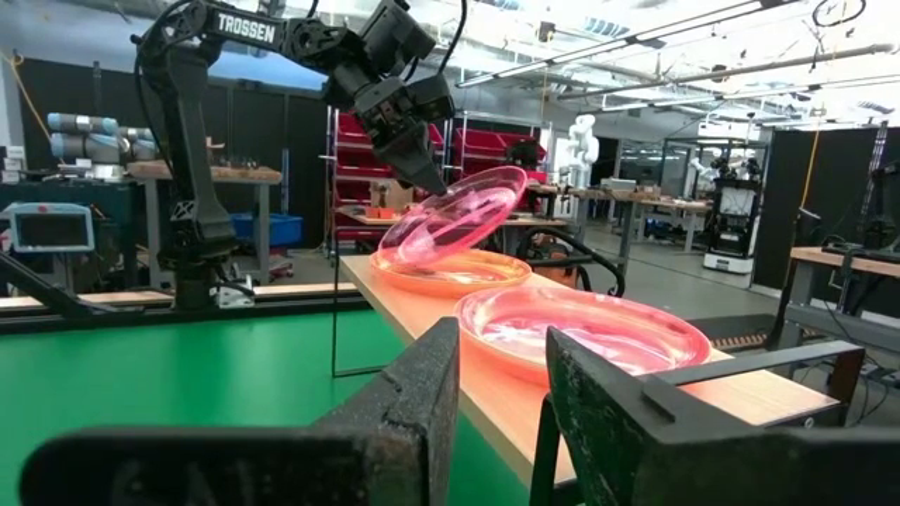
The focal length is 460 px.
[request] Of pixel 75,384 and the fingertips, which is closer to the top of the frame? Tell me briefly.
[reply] The fingertips are closer to the top edge than pixel 75,384.
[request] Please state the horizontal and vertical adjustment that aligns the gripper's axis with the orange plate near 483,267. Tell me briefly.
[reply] It's 2.0 cm to the right and 12.7 cm down.
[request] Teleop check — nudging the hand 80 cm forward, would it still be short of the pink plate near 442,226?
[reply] no
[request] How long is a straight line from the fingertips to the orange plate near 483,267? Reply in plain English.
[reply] Distance from the fingertips to the orange plate near 483,267: 37.7 cm.
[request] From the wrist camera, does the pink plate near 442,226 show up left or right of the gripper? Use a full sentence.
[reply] To bring the tool in line with the pink plate near 442,226, nudge it left.
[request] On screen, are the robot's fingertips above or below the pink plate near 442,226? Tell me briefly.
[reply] In the image, the robot's fingertips are below the pink plate near 442,226.
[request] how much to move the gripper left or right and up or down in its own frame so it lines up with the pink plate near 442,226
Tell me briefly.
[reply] It's 2.3 cm to the left and 8.3 cm down.
